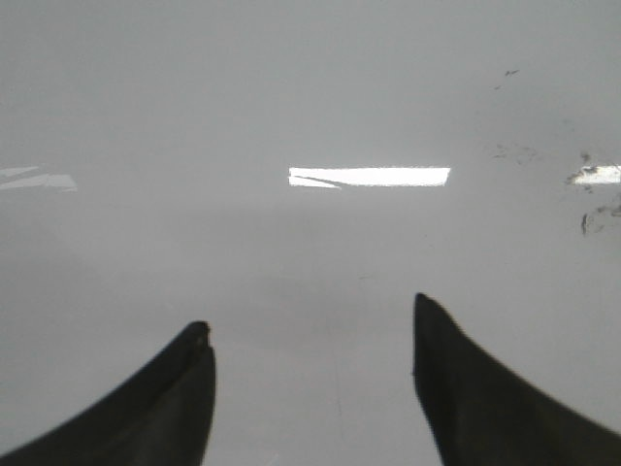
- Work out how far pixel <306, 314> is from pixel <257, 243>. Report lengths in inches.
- About 2.5 in
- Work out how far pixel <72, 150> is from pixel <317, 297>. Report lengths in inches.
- About 8.4 in
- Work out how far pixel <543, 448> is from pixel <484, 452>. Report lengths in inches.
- About 1.0 in
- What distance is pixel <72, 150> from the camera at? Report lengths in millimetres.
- About 358 mm
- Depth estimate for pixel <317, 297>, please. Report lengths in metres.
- About 0.352 m
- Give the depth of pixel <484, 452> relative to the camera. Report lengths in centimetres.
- About 8.7 cm
